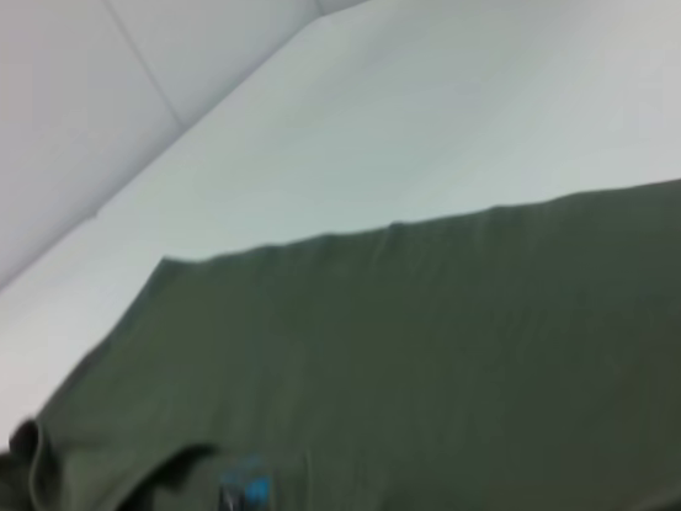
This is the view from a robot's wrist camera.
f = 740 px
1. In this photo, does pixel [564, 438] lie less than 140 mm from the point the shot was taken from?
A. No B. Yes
A.
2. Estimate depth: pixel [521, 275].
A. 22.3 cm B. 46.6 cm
B.
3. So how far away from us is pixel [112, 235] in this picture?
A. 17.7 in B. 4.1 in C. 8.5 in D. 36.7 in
D.
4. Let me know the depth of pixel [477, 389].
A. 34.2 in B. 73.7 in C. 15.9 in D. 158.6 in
C.
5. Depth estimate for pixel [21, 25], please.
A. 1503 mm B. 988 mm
B.
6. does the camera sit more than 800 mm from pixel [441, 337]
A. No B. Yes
A.
